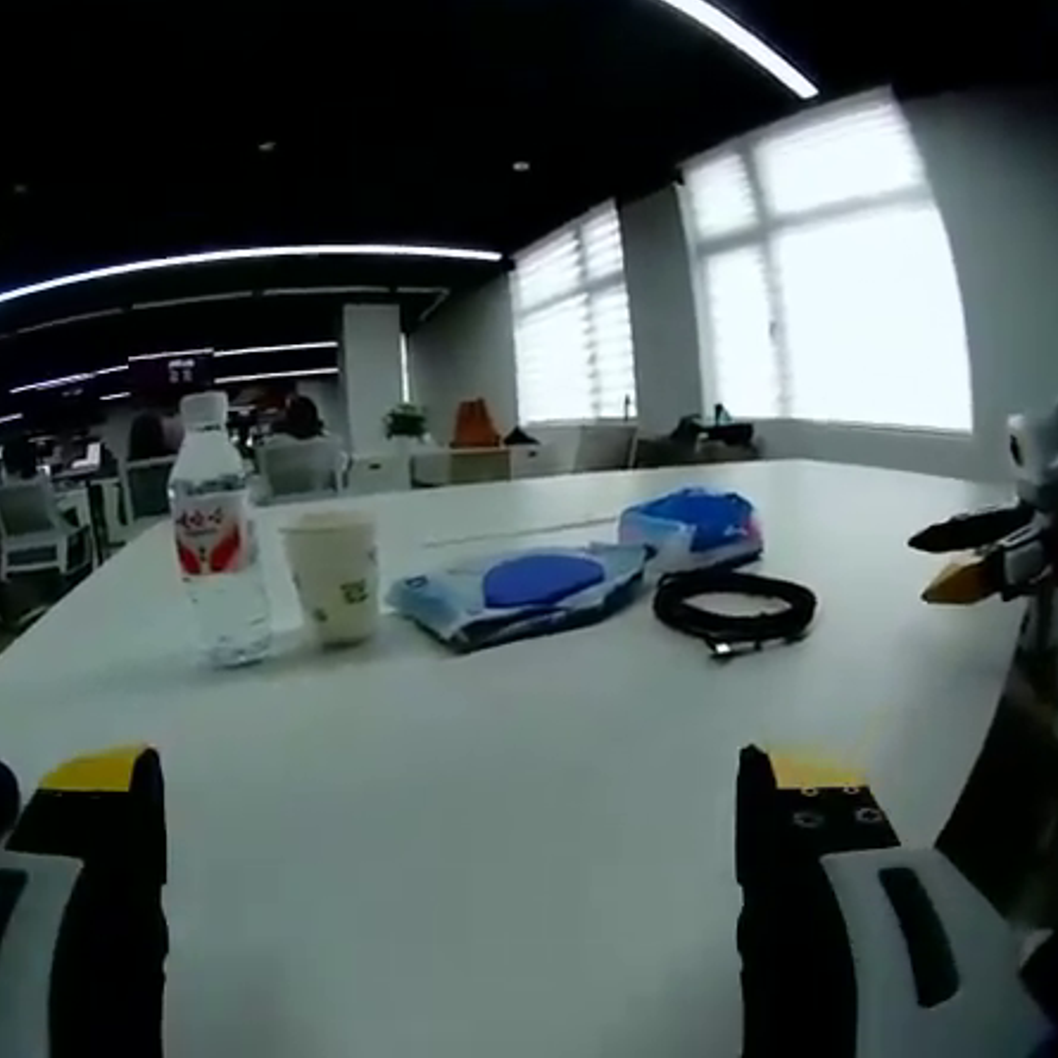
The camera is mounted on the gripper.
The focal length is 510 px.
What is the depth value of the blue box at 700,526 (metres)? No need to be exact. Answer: 0.43 metres
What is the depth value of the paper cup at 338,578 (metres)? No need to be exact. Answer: 0.31 metres
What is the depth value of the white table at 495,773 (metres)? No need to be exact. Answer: 0.19 metres
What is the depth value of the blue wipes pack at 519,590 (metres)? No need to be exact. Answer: 0.37 metres
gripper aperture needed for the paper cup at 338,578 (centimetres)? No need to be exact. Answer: 6 centimetres
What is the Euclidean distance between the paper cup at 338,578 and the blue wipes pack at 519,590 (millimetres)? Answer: 135 millimetres
